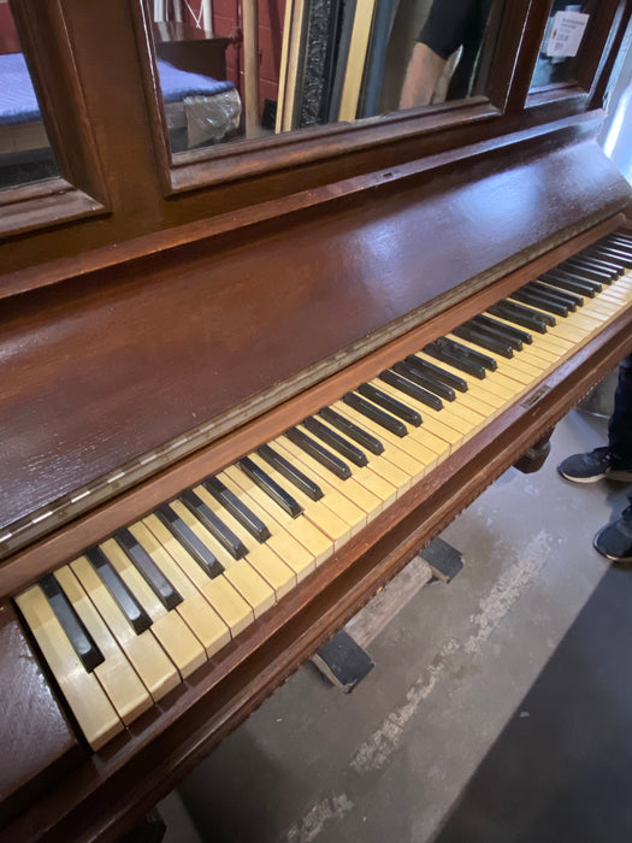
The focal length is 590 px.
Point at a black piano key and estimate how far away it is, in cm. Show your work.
Position in the image: (71, 624)
Opposite edges: (43, 576), (96, 666)
Size in pixels = √((96 − 43)² + (666 − 576)²) = 104 px
Actual size ≈ 7.9 cm
Depth = focal length × actual size / size in pixels = 590 × 7.9 / 104 = 44.8 cm
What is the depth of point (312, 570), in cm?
51.3
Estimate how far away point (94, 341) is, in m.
0.527
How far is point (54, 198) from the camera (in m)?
0.482
